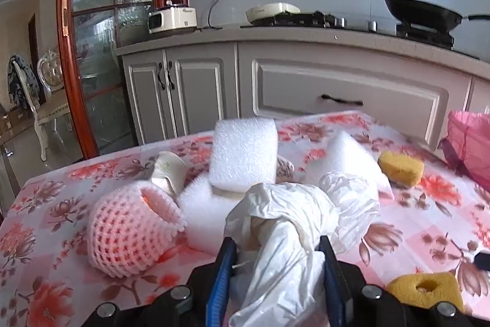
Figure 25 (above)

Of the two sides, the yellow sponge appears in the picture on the right.
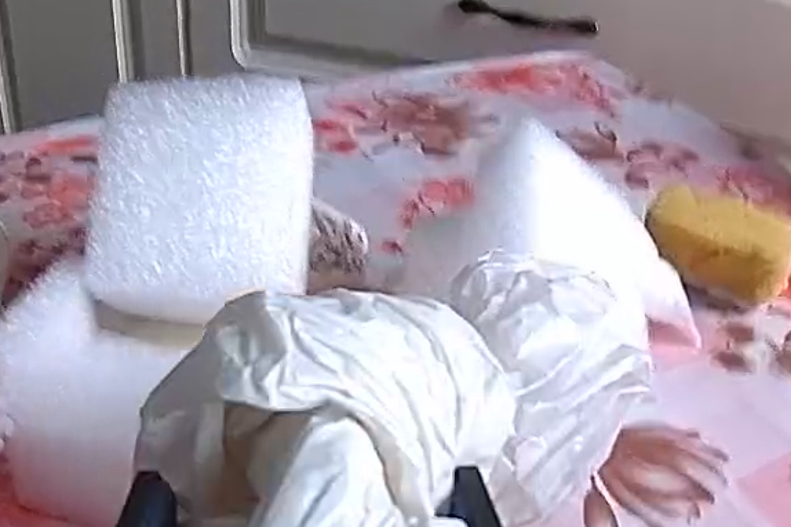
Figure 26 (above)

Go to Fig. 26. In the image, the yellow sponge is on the right.
